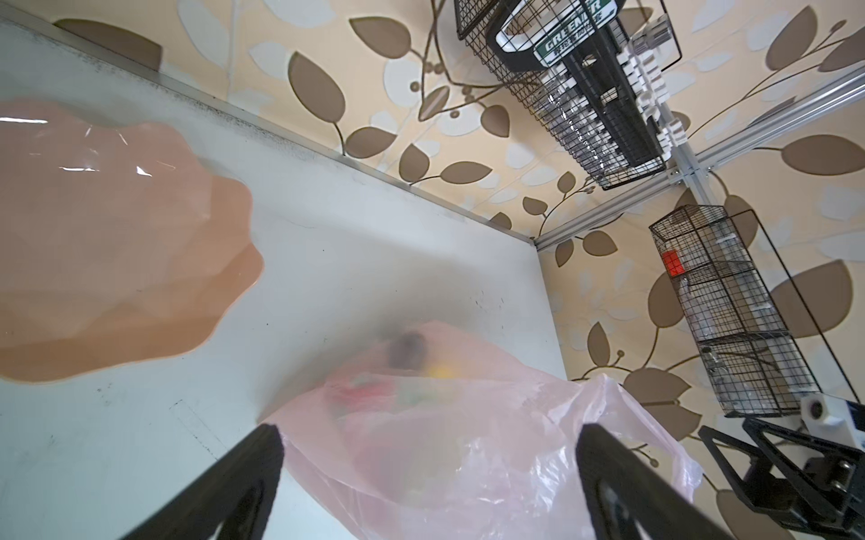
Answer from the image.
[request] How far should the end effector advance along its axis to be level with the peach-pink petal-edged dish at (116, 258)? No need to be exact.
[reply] 9 inches ahead.
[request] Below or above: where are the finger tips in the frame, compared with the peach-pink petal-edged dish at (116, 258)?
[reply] In the frame, the finger tips are below the peach-pink petal-edged dish at (116, 258).
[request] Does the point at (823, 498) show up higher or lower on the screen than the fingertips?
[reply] In the photo, the point at (823, 498) appears lower than the fingertips.
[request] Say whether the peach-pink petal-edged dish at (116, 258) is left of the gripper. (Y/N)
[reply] Y
